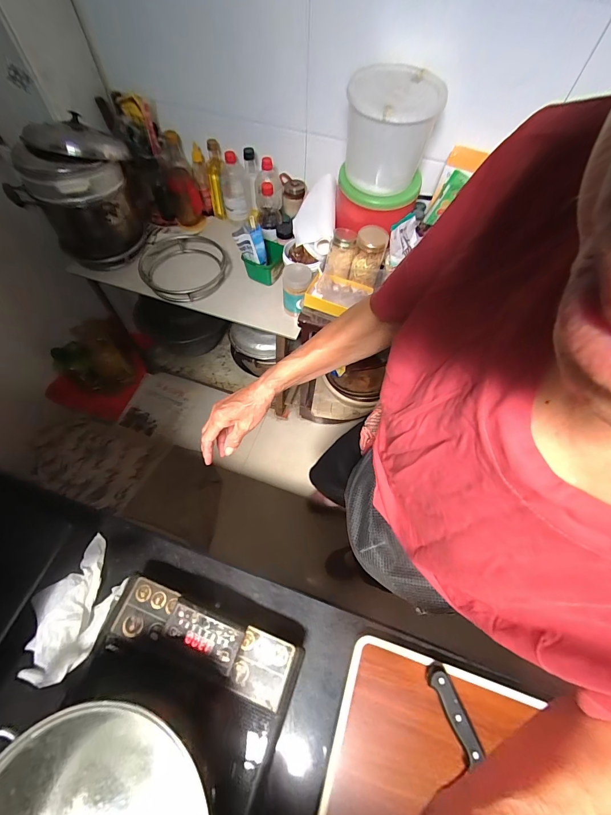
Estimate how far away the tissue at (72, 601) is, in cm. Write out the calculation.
Edges: (103, 537), (25, 682)
Physical size ≈ 25.0 cm
Size in the image = √((103 - 25)² + (682 - 537)²) = 165 px
Focal length ≈ 330 px
Depth = focal length · physical size / size in the image = 330 · 25.0 / 165 = 50.0 cm
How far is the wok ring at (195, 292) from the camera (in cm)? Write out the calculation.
Edges: (138, 269), (230, 269)
Physical size ≈ 29.4 cm
Size in the image = 230 - 138 = 92 px
Depth = focal length · physical size / size in the image = 330 · 29.4 / 92 = 105.5 cm
